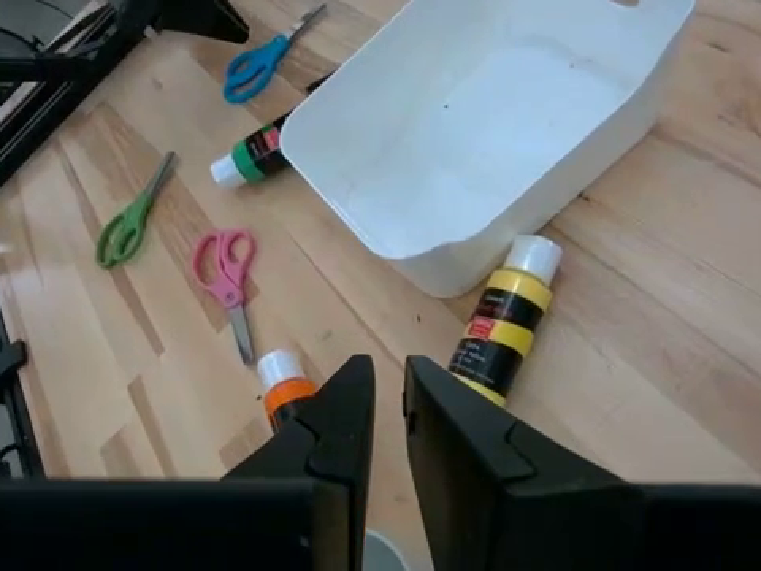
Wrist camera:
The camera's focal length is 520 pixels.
how far till the fingertips are even with the yellow bottle at column 503, row 324
Give it in inches. Format: JSON
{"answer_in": 5.7}
Please say if the yellow bottle at column 503, row 324 is on the left or right of the tool. Format: JSON
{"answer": "right"}
